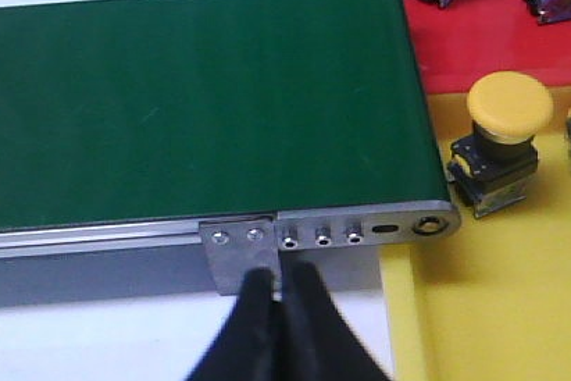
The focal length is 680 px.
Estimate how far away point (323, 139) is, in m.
0.318
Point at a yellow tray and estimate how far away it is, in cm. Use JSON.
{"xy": [557, 330], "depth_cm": 32.5}
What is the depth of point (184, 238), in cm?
30.4
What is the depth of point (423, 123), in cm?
32.1
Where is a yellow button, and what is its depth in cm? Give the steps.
Pixel: (509, 103)
Opposite edges: (484, 78), (537, 131)
Apparent size = sqrt((537 - 484)^2 + (131 - 78)^2) = 75 px
True size ≈ 3.5 cm
Distance = focal length * true size / apparent size = 680 * 3.5 / 75 = 31.7 cm
